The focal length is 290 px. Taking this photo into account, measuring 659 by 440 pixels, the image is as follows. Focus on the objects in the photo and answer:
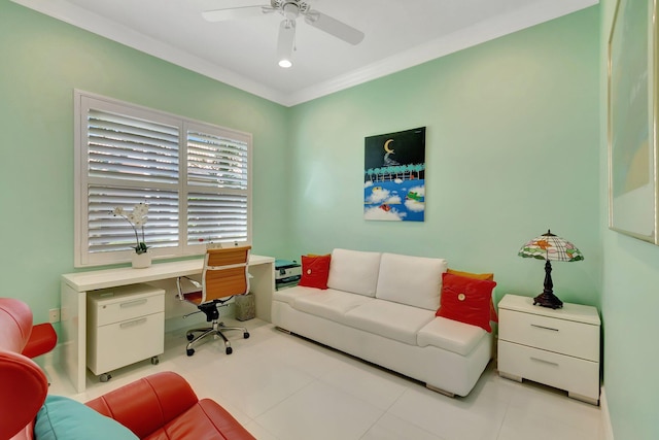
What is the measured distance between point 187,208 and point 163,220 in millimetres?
301

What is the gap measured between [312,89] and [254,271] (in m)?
2.64

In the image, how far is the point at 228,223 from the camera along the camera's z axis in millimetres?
3787

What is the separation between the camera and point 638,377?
3.33 ft

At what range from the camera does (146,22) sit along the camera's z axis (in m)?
2.77

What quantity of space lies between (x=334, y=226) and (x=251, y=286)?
134cm

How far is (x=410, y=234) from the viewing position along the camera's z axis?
10.8ft

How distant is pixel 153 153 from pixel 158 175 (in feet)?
0.78

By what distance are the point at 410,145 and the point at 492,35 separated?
120cm

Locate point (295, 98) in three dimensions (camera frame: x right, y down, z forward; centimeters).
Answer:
(-52, -182, 439)

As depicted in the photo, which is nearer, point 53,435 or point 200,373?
point 53,435

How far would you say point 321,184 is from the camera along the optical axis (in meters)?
4.11

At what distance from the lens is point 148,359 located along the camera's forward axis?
2660 millimetres

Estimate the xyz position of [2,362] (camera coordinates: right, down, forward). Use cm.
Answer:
(-49, 21, 44)

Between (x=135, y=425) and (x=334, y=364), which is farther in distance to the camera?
(x=334, y=364)

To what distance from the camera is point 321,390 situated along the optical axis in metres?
2.24

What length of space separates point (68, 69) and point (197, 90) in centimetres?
116

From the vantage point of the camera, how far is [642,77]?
2.81ft

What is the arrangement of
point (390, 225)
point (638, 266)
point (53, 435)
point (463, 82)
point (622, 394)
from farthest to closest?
point (390, 225)
point (463, 82)
point (622, 394)
point (638, 266)
point (53, 435)

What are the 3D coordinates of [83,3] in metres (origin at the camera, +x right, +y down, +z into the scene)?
(-2.12, -1.87, 2.54)

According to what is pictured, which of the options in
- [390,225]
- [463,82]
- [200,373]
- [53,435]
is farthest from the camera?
[390,225]

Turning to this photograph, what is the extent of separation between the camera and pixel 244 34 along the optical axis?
2920 millimetres

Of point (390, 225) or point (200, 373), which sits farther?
point (390, 225)
